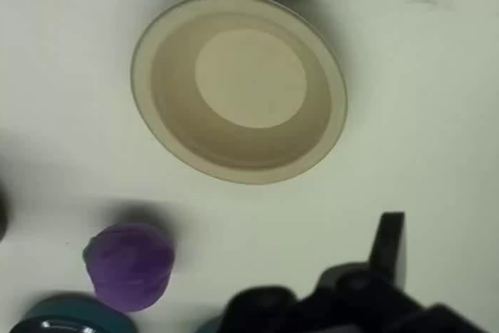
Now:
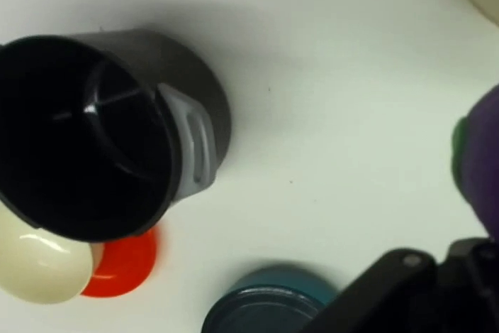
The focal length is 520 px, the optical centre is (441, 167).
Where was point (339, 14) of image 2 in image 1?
[85, 141]
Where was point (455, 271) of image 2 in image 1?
on the gripper
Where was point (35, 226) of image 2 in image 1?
out of view
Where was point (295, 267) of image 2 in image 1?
[80, 296]
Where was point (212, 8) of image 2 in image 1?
out of view
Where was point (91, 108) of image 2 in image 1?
out of view
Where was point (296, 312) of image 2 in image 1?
out of view
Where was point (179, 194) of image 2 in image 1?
out of view
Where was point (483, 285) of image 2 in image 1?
on the gripper
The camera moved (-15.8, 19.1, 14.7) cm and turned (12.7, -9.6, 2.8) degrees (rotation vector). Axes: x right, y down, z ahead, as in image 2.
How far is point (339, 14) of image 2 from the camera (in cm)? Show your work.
In image 1: (85, 141)
Lens distortion: small
Corrected for the turn = (85, 141) rotated by (-12.7, 9.6, -2.8) degrees = (198, 269)
Shift in y = 269 - 14 = 255 px
Pixels from centre = 269 - 167 = 102 px
Depth = (focal length × move down - pixels from centre × move ahead) / shift = (520 × 19.1 - 102 × 14.7) / 255 = (9932 - 1499.4) / 255 = 8432.6 / 255 = 33.1 cm
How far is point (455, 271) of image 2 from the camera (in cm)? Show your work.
In image 1: it moves with the camera, so can't triangulate
Depth by eye ≈ 12.7 cm
